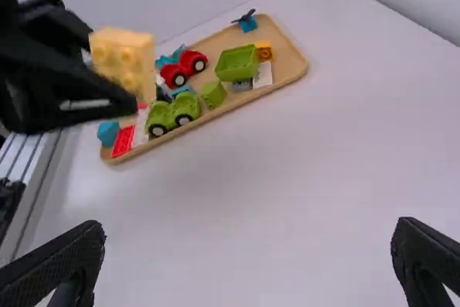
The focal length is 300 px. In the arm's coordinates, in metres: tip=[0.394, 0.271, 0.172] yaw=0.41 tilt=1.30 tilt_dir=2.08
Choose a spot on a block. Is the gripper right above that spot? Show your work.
Block: at (122, 53)
Going straight down, the gripper lands: below the picture
Error right in the picture ≈ -0.066 m
Error up in the picture ≈ 0.107 m
Picture right, in the arm's axes = (cos(yaw), sin(yaw)) = (cos(0.41), sin(0.41)) = (0.917, 0.399)
Picture up, in the arm's axes = (-sin(yaw), cos(yaw)) = (-0.399, 0.917)
Move = error right * picture right + error up * picture up = -0.066 * (0.917, 0.399) + 0.107 * (-0.399, 0.917) = (-0.103, 0.072) m
Goal = tip + move = (0.394, 0.271) + (-0.103, 0.072) = (0.291, 0.343) m
Distance to move = sqrt((-0.103)^2 + 0.072^2) = 0.126 m
Lined up (within 0.02 m)? 0.126 >= 0.02, so no
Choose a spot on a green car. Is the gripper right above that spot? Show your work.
Green car: at (167, 117)
Going straight down, the gripper lands: below the picture
Error right in the picture ≈ -0.202 m
Error up in the picture ≈ 0.325 m
Picture right, in the arm's axes = (cos(yaw), sin(yaw)) = (cos(0.41), sin(0.41)) = (0.917, 0.399)
Picture up, in the arm's axes = (-sin(yaw), cos(yaw)) = (-0.399, 0.917)
Move = error right * picture right + error up * picture up = -0.202 * (0.917, 0.399) + 0.325 * (-0.399, 0.917) = (-0.315, 0.217) m
Goal = tip + move = (0.394, 0.271) + (-0.315, 0.217) = (0.079, 0.488) m
Distance to move = sqrt((-0.315)^2 + 0.217^2) = 0.383 m
Lined up (within 0.02 m)? 0.383 >= 0.02, so no
